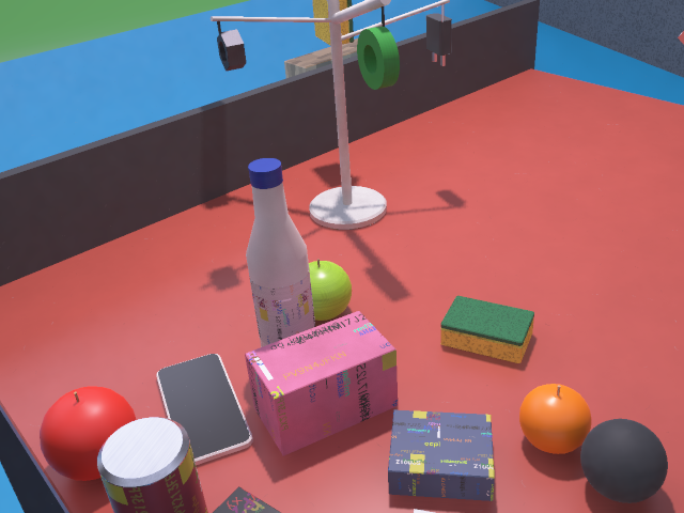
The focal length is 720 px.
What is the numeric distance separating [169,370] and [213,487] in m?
0.17

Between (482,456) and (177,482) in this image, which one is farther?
(482,456)

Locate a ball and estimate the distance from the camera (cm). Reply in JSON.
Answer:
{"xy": [624, 461], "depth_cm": 55.9}

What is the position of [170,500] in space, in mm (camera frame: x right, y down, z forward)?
(-122, 174, 511)

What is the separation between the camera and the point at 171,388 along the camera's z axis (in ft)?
2.42

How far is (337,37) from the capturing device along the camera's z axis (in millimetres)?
904

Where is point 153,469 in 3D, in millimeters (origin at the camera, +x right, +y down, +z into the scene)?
(-132, 149, 499)

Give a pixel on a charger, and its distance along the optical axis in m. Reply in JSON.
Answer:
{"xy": [438, 36], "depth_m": 0.926}

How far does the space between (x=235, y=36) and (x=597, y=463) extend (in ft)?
1.86

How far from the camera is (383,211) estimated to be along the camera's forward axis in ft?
3.34

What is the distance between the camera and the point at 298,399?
0.64 meters

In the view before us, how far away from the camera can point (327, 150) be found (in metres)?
1.23

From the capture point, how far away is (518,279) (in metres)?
0.87

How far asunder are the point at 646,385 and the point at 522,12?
94.7 cm

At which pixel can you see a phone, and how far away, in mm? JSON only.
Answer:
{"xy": [204, 406], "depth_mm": 711}

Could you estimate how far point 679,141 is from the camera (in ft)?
3.83

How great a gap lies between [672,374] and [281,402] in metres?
0.39

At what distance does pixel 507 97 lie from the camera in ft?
4.54

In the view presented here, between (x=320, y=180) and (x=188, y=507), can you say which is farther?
(x=320, y=180)
